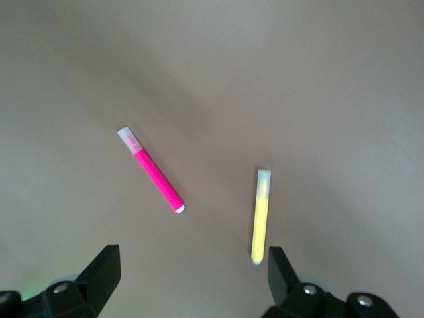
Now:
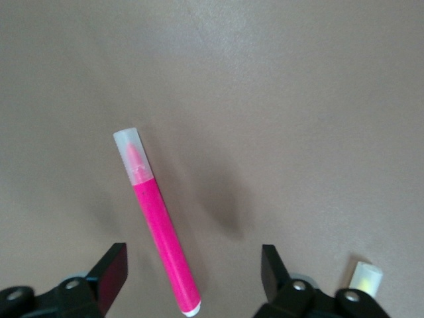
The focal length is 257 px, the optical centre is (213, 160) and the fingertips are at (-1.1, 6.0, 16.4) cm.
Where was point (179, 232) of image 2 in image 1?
[162, 171]
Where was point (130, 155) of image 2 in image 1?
[128, 140]
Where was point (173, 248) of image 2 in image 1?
[161, 180]
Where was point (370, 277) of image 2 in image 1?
[264, 179]
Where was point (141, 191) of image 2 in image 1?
[138, 157]
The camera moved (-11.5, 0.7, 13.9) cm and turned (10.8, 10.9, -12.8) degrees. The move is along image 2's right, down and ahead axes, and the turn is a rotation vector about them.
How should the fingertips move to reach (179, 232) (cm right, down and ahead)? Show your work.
Same point in image 1: (162, 171)
Lens distortion: small
Corrected for the turn = (162, 171) rotated by (-10.8, -10.9, 12.8) degrees = (100, 204)
Disparity in x = 100 - 179 = -79 px
Pixels from centre = 100 - 213 = -113 px
Depth = (focal length * move right - pixels from centre * move ahead) / disparity = (257 * (-11.5) - (-113) * 13.9) / (-79) = (-2955.5 - (-1570.7)) / (-79) = -1384.8 / (-79) = 17.5 cm
Right of the camera = (x - centre x) * depth / focal length = (179 - 213) * 17.5 / 257 = -2.3 cm
Down from the camera = (y - centre y) * depth / focal length = (232 - 160) * 17.5 / 257 = 4.9 cm
Offset = (right, down, depth) - fingertips = (-2.3, 4.9, 17.5) - (-1.1, 6.0, 16.4) = (-1.2, -1.1, 1.1) cm
Would the fingertips close on that exact spot? maybe
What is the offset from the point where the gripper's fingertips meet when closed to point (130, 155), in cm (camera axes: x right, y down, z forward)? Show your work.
Same point in image 1: (128, 140)
Lens distortion: small
Corrected for the turn = (128, 140) rotated by (-10.8, -10.9, 12.8) degrees = (72, 163)
Disparity in x = 72 - 130 = -58 px
Pixels from centre = 72 - 213 = -141 px
Depth = (focal length * move right - pixels from centre * move ahead) / disparity = (257 * (-11.5) - (-141) * 13.9) / (-58) = (-2955.5 - (-1959.9)) / (-58) = -995.6 / (-58) = 17.2 cm
Right of the camera = (x - centre x) * depth / focal length = (130 - 213) * 17.2 / 257 = -5.6 cm
Down from the camera = (y - centre y) * depth / focal length = (155 - 160) * 17.2 / 257 = -0.3 cm
Offset = (right, down, depth) - fingertips = (-5.6, -0.3, 17.2) - (-1.1, 6.0, 16.4) = (-4.5, -6.3, 0.8) cm
Would the fingertips close on that exact spot? no
